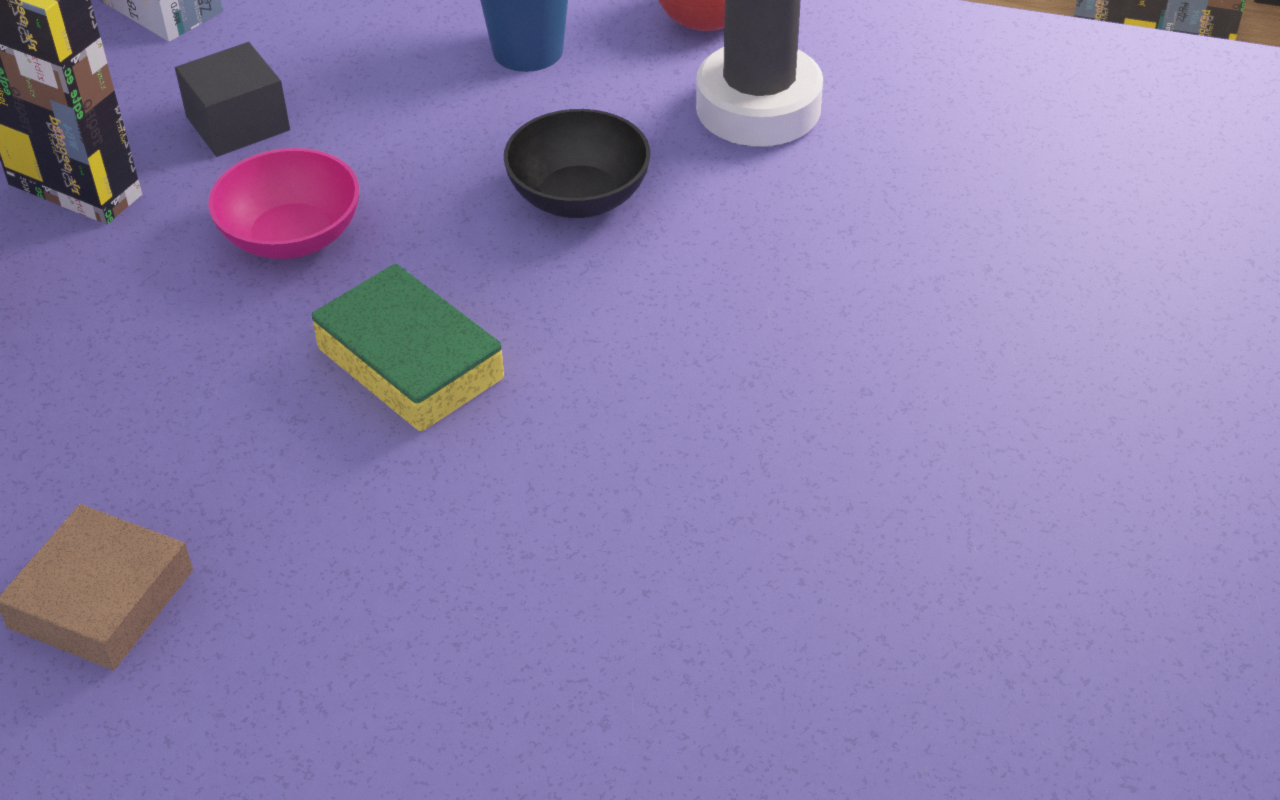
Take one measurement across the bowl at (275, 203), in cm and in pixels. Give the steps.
Actual size ≈ 10.3 cm
Edge pixels: (208, 203), (357, 203)
Size in pixels = 357 − 208 = 149 px
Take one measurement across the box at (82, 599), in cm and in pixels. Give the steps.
Actual size ≈ 8.5 cm
Edge pixels: (48, 644), (140, 526)
Size in pixels = √((140 − 48)² + (644 − 526)²) = 150 px
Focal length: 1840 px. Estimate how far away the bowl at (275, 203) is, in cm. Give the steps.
Depth = focal length × actual size ÷ size in pixels = 1840 × 10.3 ÷ 149 = 127.2 cm
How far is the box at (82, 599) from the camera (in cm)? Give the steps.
Depth = focal length × actual size ÷ size in pixels = 1840 × 8.5 ÷ 150 = 104.3 cm
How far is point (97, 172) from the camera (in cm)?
128.9
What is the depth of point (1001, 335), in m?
1.23
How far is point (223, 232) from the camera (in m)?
1.26
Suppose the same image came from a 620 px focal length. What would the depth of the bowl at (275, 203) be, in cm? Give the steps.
Depth = focal length × actual size ÷ size in pixels = 620 × 10.3 ÷ 149 = 42.9 cm
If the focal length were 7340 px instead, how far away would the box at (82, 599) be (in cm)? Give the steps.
Depth = focal length × actual size ÷ size in pixels = 7340 × 8.5 ÷ 150 = 415.9 cm
